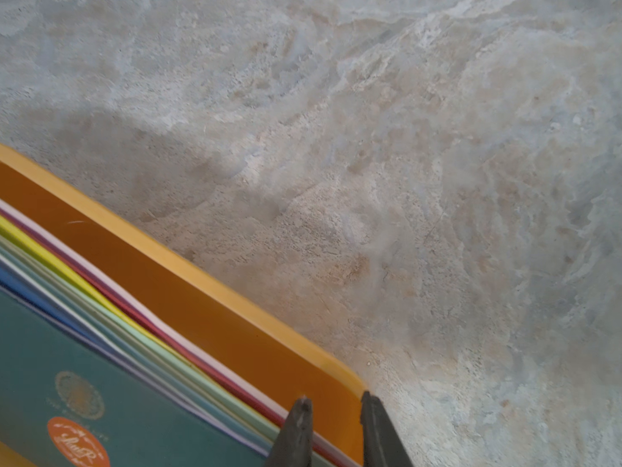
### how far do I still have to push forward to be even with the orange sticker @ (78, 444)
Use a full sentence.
Projected onto the approach axis, the distance from the fingertips to the orange sticker @ (78, 444) comes to 1.3 cm.

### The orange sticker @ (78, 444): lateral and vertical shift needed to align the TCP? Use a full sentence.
Getting the TCP in line with the orange sticker @ (78, 444) takes 11.5 cm left and 4.2 cm down.

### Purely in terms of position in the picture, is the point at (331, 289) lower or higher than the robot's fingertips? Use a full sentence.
In the picture, the point at (331, 289) appears higher than the robot's fingertips.

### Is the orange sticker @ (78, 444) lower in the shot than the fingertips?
Yes.

